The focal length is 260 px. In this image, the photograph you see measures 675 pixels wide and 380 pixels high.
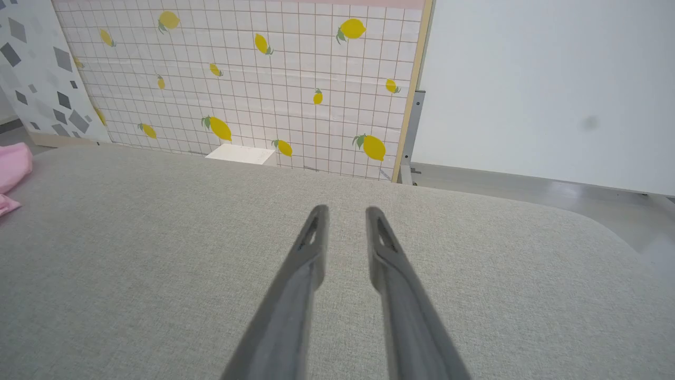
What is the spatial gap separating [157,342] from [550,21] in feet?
3.818

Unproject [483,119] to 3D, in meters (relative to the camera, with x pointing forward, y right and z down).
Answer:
(0.957, 0.537, -0.258)

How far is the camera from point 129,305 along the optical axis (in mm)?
228

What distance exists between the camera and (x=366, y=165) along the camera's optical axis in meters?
0.956

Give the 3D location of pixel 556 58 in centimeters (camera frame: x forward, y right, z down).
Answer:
(81.5, 70.1, -42.0)

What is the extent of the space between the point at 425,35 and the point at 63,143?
1.675m

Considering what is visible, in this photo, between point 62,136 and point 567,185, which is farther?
point 62,136

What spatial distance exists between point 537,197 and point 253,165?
1.122 meters

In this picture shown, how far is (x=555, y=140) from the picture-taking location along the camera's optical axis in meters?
0.949

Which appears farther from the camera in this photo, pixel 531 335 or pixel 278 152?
pixel 278 152

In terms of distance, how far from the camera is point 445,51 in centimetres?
86.7

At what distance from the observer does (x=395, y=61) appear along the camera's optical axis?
0.757 m

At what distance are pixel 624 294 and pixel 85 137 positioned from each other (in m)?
1.755

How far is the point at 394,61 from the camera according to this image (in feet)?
2.483

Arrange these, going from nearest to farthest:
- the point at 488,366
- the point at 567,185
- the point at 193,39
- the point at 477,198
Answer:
the point at 488,366 → the point at 477,198 → the point at 193,39 → the point at 567,185

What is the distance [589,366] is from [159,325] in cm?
36.4

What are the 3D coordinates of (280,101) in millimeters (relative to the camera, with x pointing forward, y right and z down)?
(890, -198, -299)

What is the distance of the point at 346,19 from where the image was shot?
72.4cm

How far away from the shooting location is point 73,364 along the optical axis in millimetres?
188

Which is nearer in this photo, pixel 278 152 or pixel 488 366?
pixel 488 366

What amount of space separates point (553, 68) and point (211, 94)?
1161 millimetres

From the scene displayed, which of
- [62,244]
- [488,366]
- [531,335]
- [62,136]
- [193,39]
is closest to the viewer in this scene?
[488,366]

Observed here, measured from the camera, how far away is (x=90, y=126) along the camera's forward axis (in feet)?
3.646
